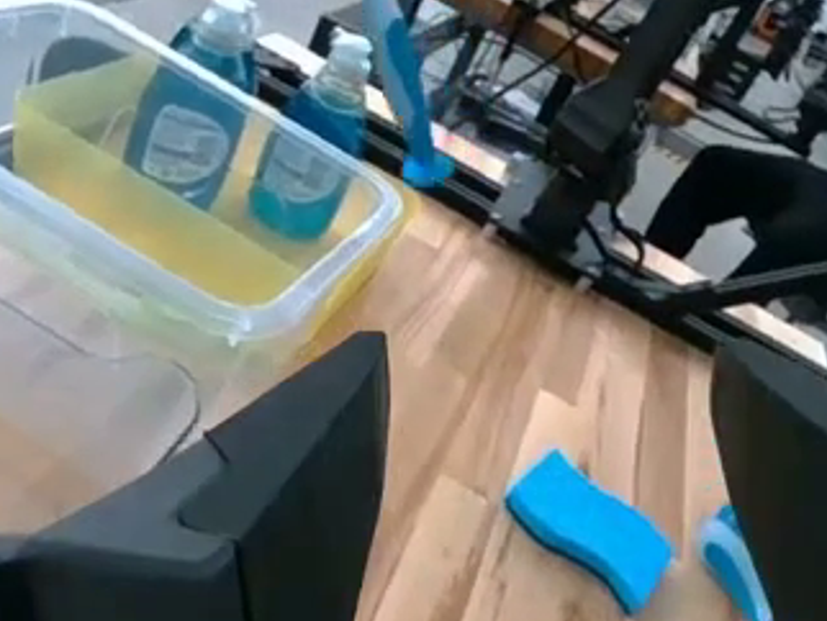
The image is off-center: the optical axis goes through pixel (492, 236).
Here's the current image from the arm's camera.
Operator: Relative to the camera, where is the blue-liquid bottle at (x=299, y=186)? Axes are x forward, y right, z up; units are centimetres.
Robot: [51.2, -11.8, 3.0]
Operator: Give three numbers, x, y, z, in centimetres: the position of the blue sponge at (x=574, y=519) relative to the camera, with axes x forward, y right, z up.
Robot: [53.1, 5.3, -18.2]
